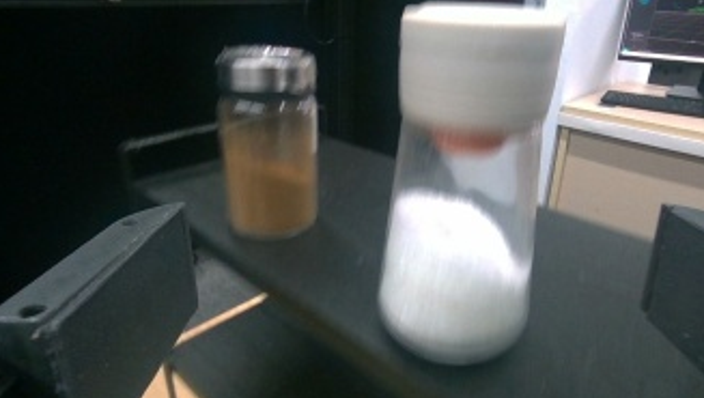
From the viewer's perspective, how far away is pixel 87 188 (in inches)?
47.13

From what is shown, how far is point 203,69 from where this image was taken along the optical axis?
1.312 meters

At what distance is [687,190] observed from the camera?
49.16 inches

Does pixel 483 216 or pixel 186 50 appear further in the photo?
pixel 186 50

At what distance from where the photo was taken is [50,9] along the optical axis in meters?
1.039

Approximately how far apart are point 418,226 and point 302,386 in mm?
238

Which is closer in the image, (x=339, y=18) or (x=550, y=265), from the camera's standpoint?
(x=550, y=265)

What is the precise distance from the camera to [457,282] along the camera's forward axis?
182mm

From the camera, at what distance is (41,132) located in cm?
109.6

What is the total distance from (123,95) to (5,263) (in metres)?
0.477

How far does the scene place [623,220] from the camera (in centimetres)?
139.6

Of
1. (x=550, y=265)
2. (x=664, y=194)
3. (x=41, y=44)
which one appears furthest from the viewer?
(x=664, y=194)

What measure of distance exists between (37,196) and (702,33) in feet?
6.280

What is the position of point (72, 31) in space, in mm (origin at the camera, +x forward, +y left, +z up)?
(1078, 633, 381)

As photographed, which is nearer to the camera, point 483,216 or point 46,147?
point 483,216

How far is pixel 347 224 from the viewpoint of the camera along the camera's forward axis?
12.24 inches

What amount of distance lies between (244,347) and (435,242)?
28.1 centimetres

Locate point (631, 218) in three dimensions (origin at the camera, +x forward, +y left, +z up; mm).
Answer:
(1378, -851, -59)

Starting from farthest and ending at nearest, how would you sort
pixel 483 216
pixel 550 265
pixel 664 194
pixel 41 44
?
pixel 664 194
pixel 41 44
pixel 550 265
pixel 483 216

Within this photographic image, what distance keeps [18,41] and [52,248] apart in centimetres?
48.5

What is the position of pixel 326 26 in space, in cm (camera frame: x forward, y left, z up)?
(151.8, 8.2, 56.2)

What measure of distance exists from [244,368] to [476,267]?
0.894 ft

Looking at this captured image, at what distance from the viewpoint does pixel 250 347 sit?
409 millimetres
